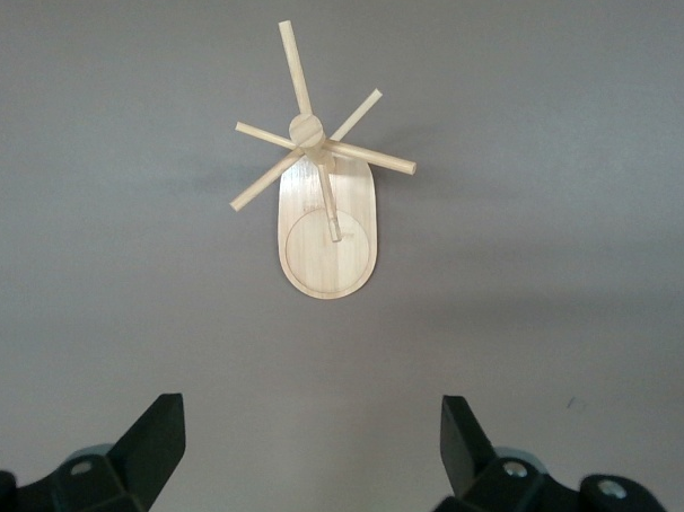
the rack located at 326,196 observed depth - 18 in
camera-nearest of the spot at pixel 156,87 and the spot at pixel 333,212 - the spot at pixel 333,212
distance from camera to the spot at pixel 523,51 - 23 in
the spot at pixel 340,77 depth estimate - 23 in
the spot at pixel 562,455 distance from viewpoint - 26 in
